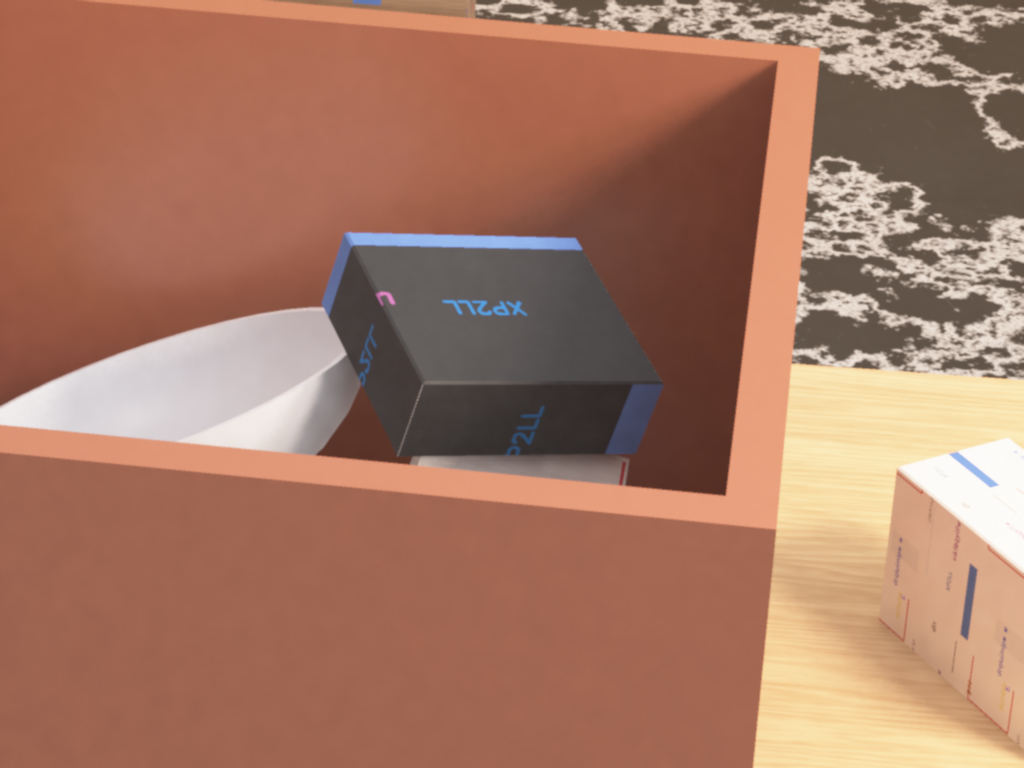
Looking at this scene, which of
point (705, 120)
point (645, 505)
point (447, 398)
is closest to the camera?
point (645, 505)

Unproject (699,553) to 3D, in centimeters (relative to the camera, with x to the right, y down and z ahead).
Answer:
(4.6, 4.2, 76.6)

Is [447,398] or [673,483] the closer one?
[447,398]

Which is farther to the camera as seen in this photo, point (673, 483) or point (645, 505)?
point (673, 483)

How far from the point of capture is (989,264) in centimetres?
284.9

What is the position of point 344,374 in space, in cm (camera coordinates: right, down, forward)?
(-5.2, -0.3, 96.1)

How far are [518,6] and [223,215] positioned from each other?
2.301m

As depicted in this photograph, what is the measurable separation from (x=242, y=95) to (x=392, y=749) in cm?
30.7

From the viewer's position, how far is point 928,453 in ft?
4.022

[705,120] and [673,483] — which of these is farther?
[673,483]

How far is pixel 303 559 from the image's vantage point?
30.75 inches

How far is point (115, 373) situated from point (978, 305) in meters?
1.807

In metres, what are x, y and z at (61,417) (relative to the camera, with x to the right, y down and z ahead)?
(-0.153, 0.011, 1.051)

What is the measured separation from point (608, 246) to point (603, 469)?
0.115m

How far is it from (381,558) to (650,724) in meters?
0.082

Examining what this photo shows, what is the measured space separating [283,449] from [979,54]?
242.2 centimetres

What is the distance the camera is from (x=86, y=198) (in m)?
1.065

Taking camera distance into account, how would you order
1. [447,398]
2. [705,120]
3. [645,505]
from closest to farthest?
[645,505], [447,398], [705,120]

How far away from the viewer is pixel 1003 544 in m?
1.046

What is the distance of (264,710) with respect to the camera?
0.806m

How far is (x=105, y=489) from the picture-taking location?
778mm

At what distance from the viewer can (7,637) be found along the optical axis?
31.67 inches

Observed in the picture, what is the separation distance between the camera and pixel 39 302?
3.568ft
